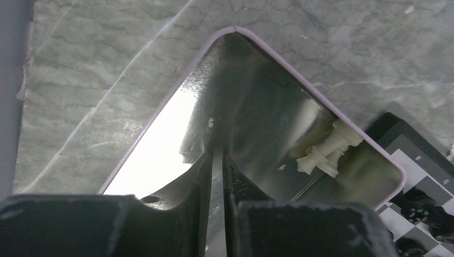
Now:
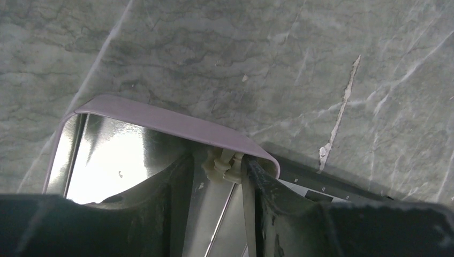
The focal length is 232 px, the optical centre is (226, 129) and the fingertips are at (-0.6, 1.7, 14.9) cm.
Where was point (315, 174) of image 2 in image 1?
[444, 159]
